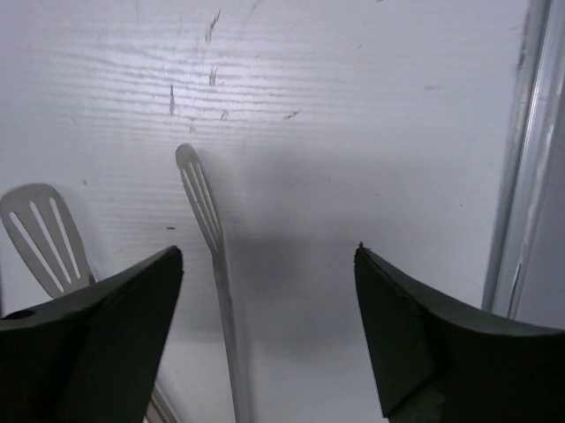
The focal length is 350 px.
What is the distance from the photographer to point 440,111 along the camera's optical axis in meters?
0.194

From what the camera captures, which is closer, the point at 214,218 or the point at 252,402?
the point at 214,218

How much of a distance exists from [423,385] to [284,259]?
0.130 meters

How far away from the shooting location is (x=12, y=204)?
18.7 cm

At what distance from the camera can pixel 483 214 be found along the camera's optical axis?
211mm

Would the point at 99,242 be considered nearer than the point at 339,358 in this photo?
Yes

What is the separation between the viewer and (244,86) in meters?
0.183

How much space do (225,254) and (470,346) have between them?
15.6 cm

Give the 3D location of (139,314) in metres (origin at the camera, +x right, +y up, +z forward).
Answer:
(-0.045, -0.030, 0.107)

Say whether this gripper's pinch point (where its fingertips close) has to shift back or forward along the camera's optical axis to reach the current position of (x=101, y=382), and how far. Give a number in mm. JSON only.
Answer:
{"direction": "back", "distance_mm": 64}

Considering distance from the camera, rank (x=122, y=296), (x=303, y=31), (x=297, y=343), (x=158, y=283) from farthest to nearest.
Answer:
(x=297, y=343) > (x=303, y=31) > (x=158, y=283) > (x=122, y=296)

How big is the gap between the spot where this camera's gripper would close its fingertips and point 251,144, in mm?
70

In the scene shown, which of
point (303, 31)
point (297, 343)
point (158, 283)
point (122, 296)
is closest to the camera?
point (122, 296)

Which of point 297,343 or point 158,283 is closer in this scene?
point 158,283

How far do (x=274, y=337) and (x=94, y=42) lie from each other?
19.2 centimetres

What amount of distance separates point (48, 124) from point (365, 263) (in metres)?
0.175

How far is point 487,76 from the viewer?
0.627 feet

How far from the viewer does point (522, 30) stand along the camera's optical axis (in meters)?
0.188

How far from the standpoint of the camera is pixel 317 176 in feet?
0.644

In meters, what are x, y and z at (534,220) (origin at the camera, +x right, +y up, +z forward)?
(0.163, -0.003, 0.222)

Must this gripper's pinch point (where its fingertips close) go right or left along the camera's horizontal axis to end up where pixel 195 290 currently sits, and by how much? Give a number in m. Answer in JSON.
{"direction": "left", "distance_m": 0.046}

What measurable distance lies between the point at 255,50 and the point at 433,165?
11.8 cm

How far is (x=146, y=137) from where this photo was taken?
0.185 metres

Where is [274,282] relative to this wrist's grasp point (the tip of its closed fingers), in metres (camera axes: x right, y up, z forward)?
(0.002, -0.023, 0.059)

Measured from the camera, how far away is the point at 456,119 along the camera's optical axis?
0.640 feet

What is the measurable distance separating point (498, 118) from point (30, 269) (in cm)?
28.2

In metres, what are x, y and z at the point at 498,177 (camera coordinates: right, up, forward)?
(0.130, 0.024, 0.206)
